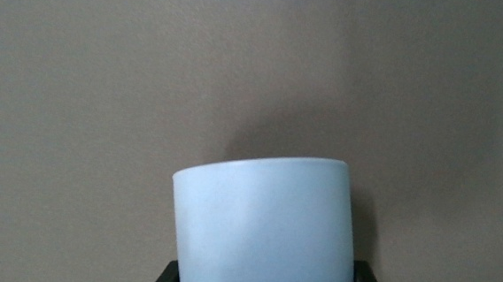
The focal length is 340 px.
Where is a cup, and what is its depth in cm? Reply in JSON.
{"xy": [264, 224], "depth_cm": 11.4}
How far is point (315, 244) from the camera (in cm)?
11.9
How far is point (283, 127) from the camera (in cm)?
18.6
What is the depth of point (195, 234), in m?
0.12
